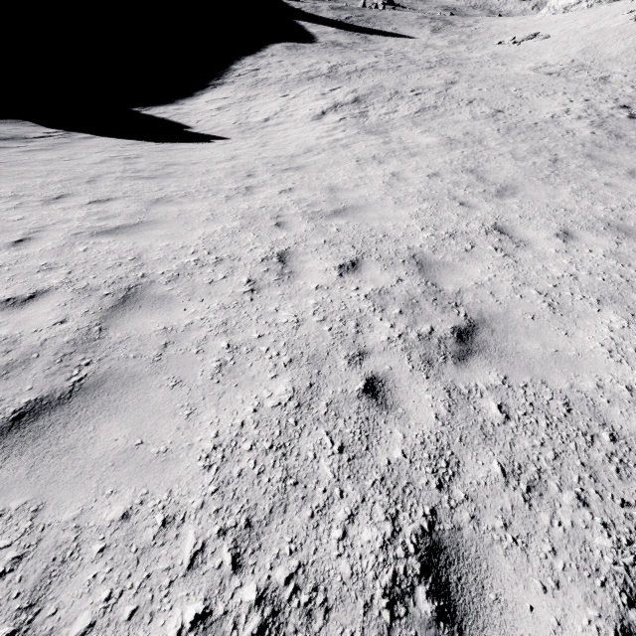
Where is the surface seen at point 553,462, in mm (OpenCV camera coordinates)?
(1790, 1101, 2422)

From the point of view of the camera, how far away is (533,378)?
3121 millimetres

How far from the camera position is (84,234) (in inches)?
212

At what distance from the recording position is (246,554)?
1872mm

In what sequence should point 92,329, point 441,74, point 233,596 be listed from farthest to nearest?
point 441,74, point 92,329, point 233,596

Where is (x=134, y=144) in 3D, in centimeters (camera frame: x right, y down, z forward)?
(-744, -703, 1290)

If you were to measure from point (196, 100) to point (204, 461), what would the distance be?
2512 centimetres

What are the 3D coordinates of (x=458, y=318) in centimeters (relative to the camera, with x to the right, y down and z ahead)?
(170, 1, 385)

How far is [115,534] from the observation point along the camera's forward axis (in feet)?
6.28

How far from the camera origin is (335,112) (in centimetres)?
1769

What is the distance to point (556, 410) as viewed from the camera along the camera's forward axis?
2.81m

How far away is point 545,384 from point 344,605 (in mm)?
2622

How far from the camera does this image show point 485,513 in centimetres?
211

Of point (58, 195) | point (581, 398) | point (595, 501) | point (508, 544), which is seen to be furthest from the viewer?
point (58, 195)

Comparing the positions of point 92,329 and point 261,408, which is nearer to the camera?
point 261,408

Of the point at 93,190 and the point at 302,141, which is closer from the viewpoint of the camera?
the point at 93,190

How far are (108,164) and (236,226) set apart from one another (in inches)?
276

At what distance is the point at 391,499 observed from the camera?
215cm

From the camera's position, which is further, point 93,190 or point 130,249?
point 93,190

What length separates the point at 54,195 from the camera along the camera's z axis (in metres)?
7.15

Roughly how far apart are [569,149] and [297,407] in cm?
1301

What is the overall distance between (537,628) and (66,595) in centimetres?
248

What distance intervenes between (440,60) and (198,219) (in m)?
35.8
